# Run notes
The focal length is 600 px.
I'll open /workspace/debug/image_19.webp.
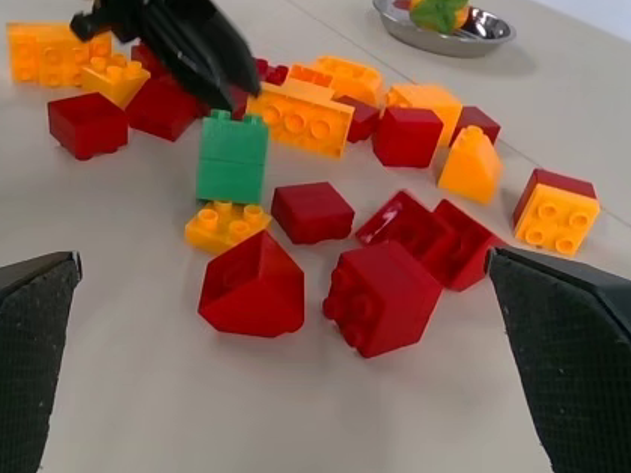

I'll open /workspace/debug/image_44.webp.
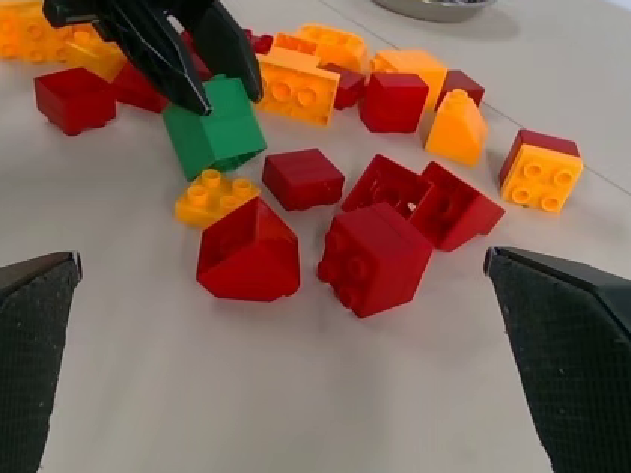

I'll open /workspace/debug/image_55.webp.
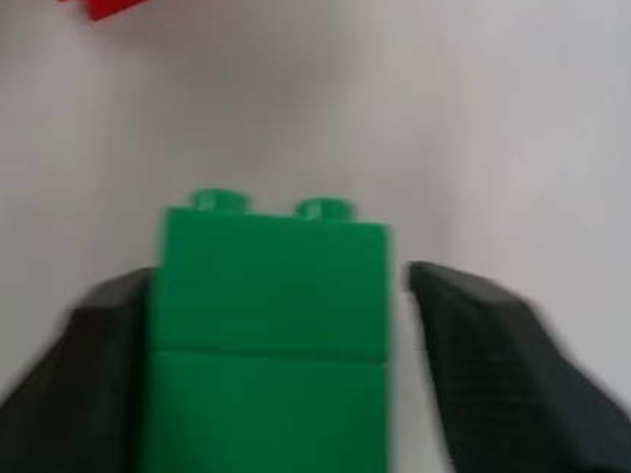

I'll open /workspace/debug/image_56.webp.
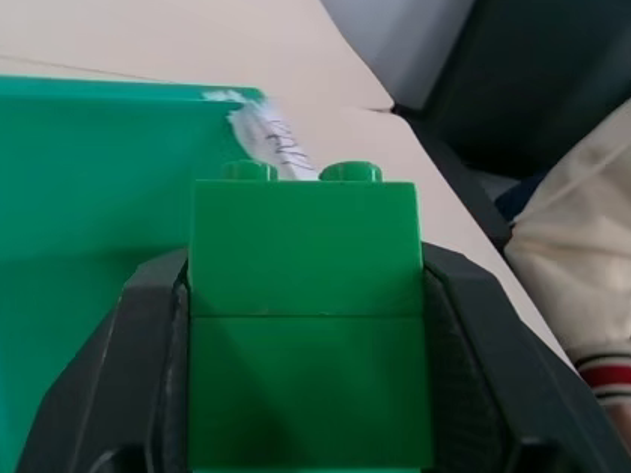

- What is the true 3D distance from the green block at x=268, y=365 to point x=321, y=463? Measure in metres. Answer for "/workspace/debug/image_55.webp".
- 0.015m
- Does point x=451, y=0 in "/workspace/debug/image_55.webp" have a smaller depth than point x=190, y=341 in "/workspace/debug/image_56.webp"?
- no
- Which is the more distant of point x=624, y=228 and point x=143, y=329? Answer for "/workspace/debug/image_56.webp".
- point x=624, y=228
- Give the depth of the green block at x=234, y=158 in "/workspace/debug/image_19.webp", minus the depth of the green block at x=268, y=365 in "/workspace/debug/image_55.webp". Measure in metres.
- 0.194m
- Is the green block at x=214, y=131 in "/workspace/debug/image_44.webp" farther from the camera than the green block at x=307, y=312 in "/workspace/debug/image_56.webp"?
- yes
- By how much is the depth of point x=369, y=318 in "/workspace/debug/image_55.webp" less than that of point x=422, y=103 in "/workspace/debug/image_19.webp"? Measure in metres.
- 0.292m
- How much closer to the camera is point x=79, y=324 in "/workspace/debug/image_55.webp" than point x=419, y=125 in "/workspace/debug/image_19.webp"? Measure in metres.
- 0.283m
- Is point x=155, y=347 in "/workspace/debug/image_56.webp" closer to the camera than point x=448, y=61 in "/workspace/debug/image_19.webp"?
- yes
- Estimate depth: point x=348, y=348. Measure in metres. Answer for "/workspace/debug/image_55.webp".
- 0.085m
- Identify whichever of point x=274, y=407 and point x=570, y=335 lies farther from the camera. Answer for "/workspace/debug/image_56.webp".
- point x=570, y=335
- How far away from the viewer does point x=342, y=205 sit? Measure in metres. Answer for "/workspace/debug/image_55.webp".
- 0.096m
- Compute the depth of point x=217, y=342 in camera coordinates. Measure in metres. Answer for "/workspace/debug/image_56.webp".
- 0.078m
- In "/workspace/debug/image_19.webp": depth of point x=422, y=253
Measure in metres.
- 0.266m
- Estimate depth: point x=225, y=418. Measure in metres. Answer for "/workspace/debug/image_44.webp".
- 0.196m
